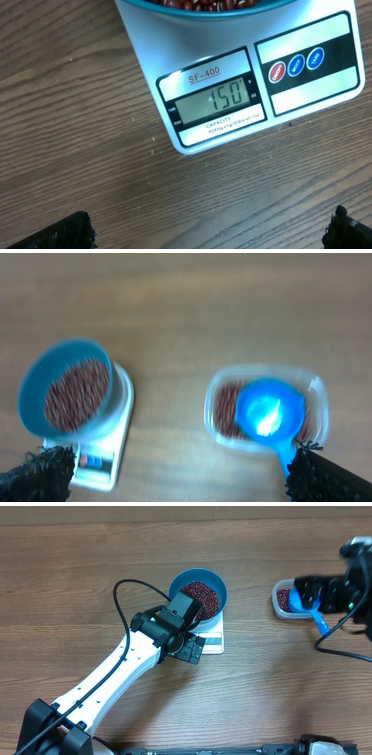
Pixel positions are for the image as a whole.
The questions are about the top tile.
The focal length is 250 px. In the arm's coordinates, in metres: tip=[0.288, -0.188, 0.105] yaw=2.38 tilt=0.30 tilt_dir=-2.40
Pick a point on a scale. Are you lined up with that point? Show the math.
Scale: pixel (305, 73)
Where the gripper would land: (210, 157)
Error right in the image ~ 0.068 m
Error up in the image ~ 0.068 m
Image right, in the arm's axes = (cos(yaw), sin(yaw)) = (cos(2.38), sin(2.38)) = (-0.724, 0.690)
Image up, in the arm's axes = (-sin(yaw), cos(yaw)) = (-0.690, -0.724)
Move = error right * image right + error up * image up = 0.068 * (-0.724, 0.690) + 0.068 * (-0.690, -0.724) = (-0.096, -0.002) m
Goal = tip + move = (0.288, -0.188) + (-0.096, -0.002) = (0.192, -0.190) m
Length of the move = sqrt((-0.096)**2 + (-0.002)**2) = 0.096 m
Lined up (within 0.02 m)? 0.096 >= 0.02, so no
